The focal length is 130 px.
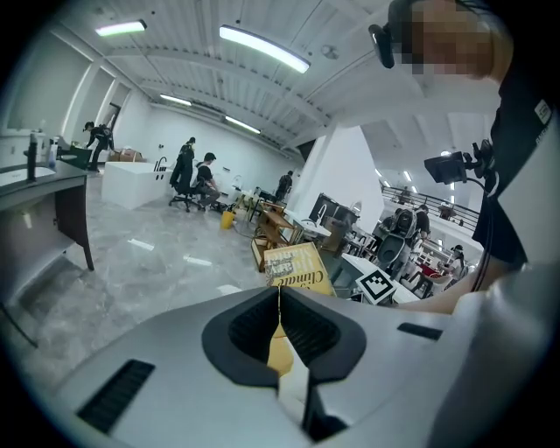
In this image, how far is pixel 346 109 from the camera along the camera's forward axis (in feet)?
6.590

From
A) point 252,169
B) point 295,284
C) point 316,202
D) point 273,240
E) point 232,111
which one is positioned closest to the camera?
point 295,284

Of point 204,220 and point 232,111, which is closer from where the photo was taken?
point 204,220

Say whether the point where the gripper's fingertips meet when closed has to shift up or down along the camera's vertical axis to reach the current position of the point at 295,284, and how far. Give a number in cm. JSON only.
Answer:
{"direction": "down", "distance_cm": 11.0}

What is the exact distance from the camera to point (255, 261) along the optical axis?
195.2 centimetres

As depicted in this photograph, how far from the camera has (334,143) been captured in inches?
88.71

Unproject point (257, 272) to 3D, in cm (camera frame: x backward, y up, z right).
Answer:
(-171.1, -70.2, -31.1)

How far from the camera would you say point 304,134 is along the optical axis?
137.27 inches

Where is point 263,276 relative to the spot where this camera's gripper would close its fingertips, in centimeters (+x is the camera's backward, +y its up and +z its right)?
(-157.9, -68.8, -23.3)

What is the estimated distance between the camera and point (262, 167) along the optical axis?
5.399 m

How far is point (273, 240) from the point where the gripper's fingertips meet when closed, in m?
1.599

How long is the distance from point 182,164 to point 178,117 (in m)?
3.803

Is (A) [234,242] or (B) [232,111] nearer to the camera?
(A) [234,242]

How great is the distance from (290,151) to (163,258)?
5.659 meters

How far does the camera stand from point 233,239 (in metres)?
2.307

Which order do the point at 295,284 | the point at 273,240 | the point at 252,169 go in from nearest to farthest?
the point at 295,284
the point at 273,240
the point at 252,169

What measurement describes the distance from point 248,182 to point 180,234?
4.277 meters

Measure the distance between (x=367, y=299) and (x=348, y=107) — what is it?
3.138 metres

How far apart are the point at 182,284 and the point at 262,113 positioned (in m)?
4.683

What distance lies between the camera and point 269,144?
5.028 metres

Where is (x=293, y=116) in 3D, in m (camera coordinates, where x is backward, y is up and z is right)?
(-3.081, 2.903, 0.362)

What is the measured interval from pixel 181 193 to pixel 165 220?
0.822 m

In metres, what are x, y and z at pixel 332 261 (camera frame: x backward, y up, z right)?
(-2.446, -0.794, 1.038)

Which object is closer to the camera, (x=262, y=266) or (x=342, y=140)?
(x=262, y=266)

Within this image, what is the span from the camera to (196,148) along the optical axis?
4.350 meters

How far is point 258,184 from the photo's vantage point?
5.614 meters

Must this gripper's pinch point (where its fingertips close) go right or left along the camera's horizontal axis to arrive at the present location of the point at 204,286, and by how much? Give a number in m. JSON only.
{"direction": "left", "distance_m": 0.750}
